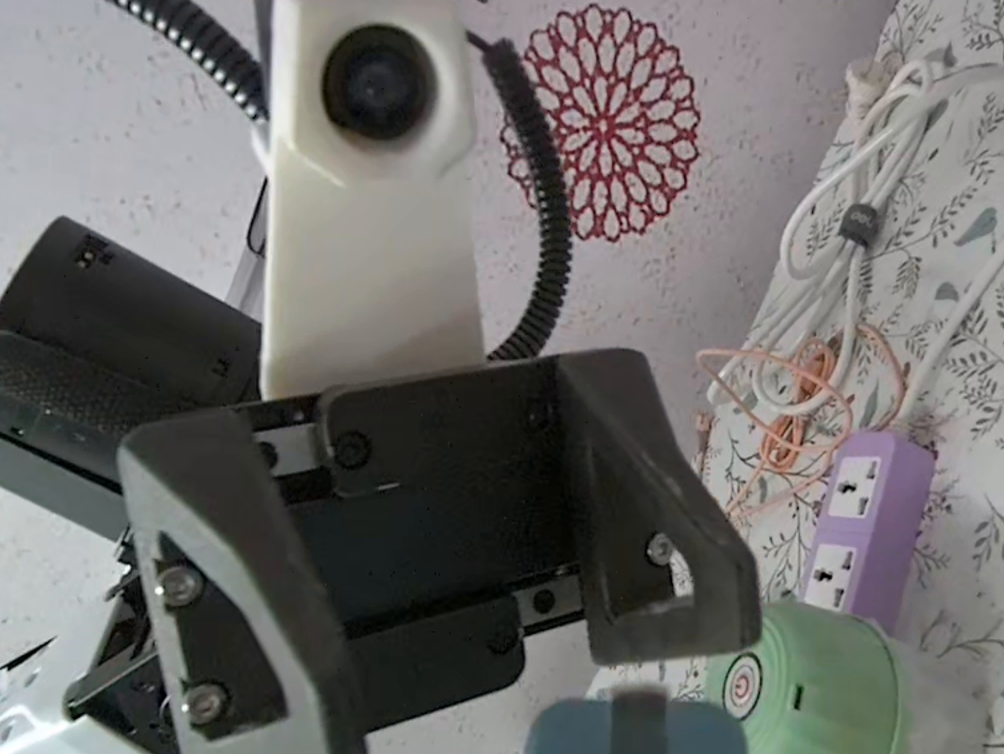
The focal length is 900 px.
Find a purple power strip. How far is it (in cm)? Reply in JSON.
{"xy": [880, 470], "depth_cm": 49.6}
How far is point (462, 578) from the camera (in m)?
0.198
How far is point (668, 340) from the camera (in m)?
0.807
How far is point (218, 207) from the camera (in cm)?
66.1
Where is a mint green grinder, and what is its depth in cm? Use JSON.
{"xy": [863, 731], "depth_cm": 37.7}
